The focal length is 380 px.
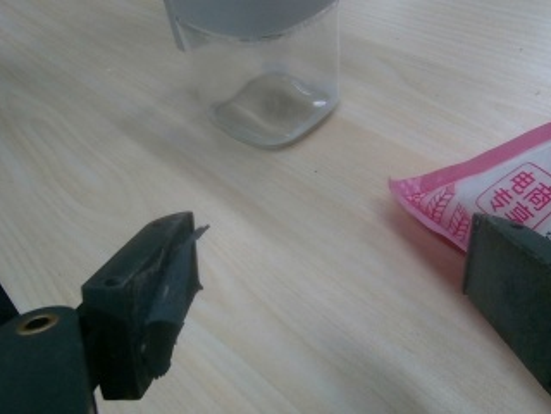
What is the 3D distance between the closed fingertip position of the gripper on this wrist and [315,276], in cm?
5.9

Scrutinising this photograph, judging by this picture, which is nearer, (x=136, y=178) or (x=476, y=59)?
(x=136, y=178)

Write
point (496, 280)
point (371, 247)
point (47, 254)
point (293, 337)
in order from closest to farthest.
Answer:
point (496, 280)
point (293, 337)
point (371, 247)
point (47, 254)

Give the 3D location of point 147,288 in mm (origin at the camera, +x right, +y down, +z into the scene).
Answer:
(-24, 16, 72)

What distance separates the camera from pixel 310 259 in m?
0.171

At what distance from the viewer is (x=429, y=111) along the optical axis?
0.223 meters

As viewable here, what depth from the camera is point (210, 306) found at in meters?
0.163

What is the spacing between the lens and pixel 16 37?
35.4 cm

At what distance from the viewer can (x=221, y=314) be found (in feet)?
0.525

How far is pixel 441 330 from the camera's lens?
0.470 ft

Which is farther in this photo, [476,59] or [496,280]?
[476,59]

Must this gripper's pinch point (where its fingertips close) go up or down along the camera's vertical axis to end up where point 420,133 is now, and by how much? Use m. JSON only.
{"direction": "up", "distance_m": 0.049}

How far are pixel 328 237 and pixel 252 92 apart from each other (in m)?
0.124

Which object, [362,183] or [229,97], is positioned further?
[229,97]

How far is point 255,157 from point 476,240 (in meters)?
0.144

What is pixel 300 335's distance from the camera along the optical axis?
150 mm

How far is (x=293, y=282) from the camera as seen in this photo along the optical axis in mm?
165

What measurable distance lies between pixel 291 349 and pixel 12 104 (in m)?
0.274

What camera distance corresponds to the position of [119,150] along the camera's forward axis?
0.235m

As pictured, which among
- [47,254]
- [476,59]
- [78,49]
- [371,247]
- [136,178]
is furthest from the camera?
[78,49]

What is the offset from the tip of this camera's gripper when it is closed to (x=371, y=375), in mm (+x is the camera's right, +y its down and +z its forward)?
(21, 56, 25)

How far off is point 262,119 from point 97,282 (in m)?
0.181

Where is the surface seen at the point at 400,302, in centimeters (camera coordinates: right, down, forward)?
(5.2, 4.0, 15.2)

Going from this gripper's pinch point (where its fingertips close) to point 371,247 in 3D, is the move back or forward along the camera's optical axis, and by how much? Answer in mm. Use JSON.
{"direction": "forward", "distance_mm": 59}

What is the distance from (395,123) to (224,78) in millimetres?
121

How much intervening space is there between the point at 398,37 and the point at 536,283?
0.850 ft

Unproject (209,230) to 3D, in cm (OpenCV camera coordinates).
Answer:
(-3.3, 1.2, 18.9)
